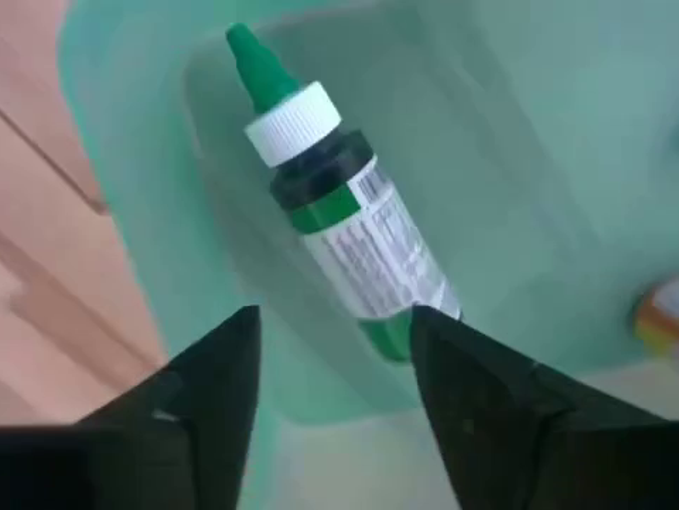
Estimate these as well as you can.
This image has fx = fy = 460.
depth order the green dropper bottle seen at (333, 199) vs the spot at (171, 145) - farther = The spot at (171, 145).
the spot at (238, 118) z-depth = 0.159 metres.
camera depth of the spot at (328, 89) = 0.159 metres.
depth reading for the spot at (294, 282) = 0.185 metres.
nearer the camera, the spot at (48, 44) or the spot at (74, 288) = The spot at (48, 44).
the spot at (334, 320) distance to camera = 0.194 metres.
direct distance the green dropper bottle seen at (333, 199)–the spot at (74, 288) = 0.119 metres.
